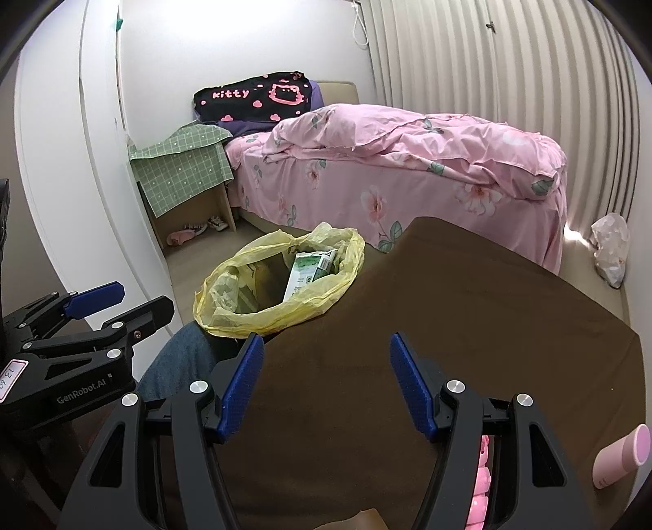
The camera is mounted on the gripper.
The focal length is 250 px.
Let me know whether the brown tabletop @ (448, 318) is farther from the camera than 600mm. Answer N/A if you can't see it.

nope

In the actual world, the point at (168, 158) is how far from the point at (415, 377) (mm)? A rough figure will do. Just the number.

1671

